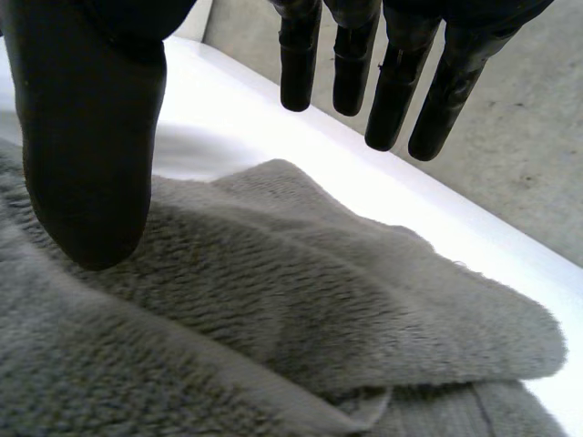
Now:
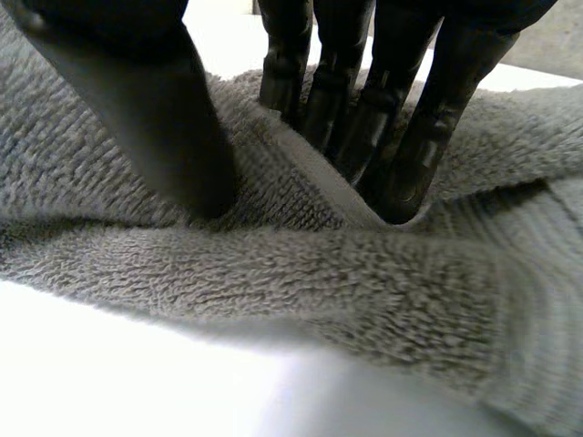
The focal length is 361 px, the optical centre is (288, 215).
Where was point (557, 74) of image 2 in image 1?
[451, 188]
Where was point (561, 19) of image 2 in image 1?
[460, 147]
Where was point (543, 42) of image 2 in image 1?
[445, 159]
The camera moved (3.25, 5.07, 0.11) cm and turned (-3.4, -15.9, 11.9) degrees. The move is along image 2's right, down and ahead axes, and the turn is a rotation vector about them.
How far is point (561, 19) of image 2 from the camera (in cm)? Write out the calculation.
In image 1: (460, 147)
Lens distortion: small
Without the rotation = (460, 147) rotated by (3.4, 15.9, -11.9) degrees = (584, 55)
Shift in y = 55 - 19 = 36 px
Pixels from centre = 55 - 215 = -160 px
Depth = (focal length · move down - pixels from centre · move ahead) / shift = (361 · 5.07 - (-160) · 0.11) / 36 = (1830.27 - (-17.6)) / 36 = 1847.87 / 36 = 51.3 cm
